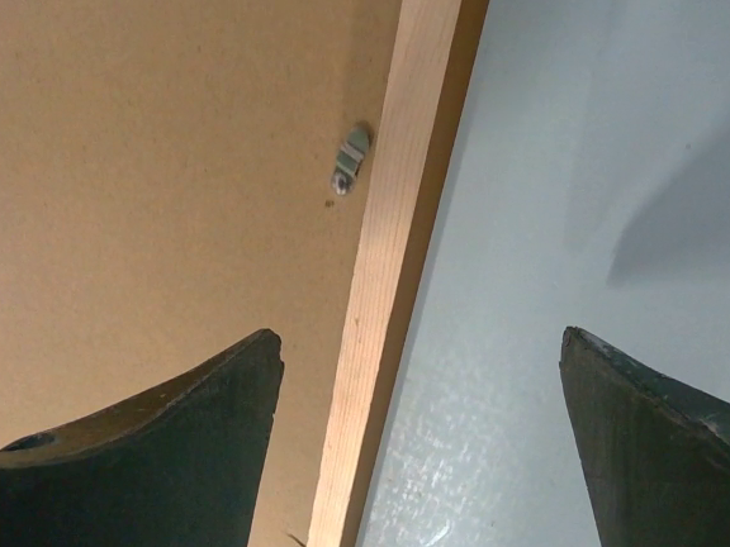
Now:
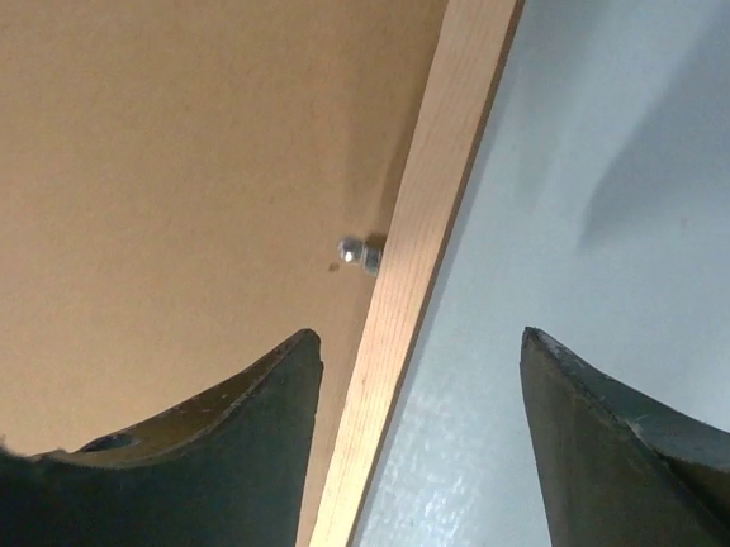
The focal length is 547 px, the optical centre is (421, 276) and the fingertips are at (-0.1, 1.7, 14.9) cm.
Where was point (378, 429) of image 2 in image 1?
[372, 377]
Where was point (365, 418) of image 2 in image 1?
[360, 363]
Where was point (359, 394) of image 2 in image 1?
[353, 334]
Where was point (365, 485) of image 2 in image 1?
[364, 445]
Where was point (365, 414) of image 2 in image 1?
[360, 358]
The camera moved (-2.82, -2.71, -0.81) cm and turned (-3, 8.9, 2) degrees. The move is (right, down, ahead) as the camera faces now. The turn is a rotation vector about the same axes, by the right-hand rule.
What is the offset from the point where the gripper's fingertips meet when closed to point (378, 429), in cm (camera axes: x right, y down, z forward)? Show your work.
Same point in image 1: (372, 377)
Lens distortion: small
Corrected for the turn = (372, 377) rotated by (3, -8.9, -2) degrees = (288, 353)
Parallax in x = 288 − 378 = -90 px
Pixels from centre = 288 − 421 = -133 px
Depth = (focal length × move right − pixels from centre × move ahead) / parallax = (547 × (-2.82) − (-133) × (-0.81)) / (-90) = (-1542.54 − 107.73) / (-90) = -1650.27 / (-90) = 18.3 cm
Right of the camera = (x − centre x) × depth / focal length = (378 − 421) × 18.3 / 547 = -1.4 cm
Down from the camera = (y − centre y) × depth / focal length = (429 − 276) × 18.3 / 547 = 5.1 cm
From the fingertips = (right, down, depth) − fingertips = (-1.4, 5.1, 18.3) − (-0.1, 1.7, 14.9) = (-1.3, 3.4, 3.4) cm
Is that point where the fingertips would close? no
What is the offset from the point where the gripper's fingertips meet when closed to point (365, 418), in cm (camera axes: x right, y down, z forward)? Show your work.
Same point in image 1: (360, 363)
Lens distortion: small
Corrected for the turn = (360, 363) rotated by (3, -8.9, -2) degrees = (275, 340)
Parallax in x = 275 − 365 = -90 px
Pixels from centre = 275 − 421 = -146 px
Depth = (focal length × move right − pixels from centre × move ahead) / parallax = (547 × (-2.82) − (-146) × (-0.81)) / (-90) = (-1542.54 − 118.26) / (-90) = -1660.8 / (-90) = 18.5 cm
Right of the camera = (x − centre x) × depth / focal length = (365 − 421) × 18.5 / 547 = -1.9 cm
Down from the camera = (y − centre y) × depth / focal length = (418 − 276) × 18.5 / 547 = 4.8 cm
From the fingertips = (right, down, depth) − fingertips = (-1.9, 4.8, 18.5) − (-0.1, 1.7, 14.9) = (-1.8, 3.1, 3.6) cm
Is that point where the fingertips would close? no
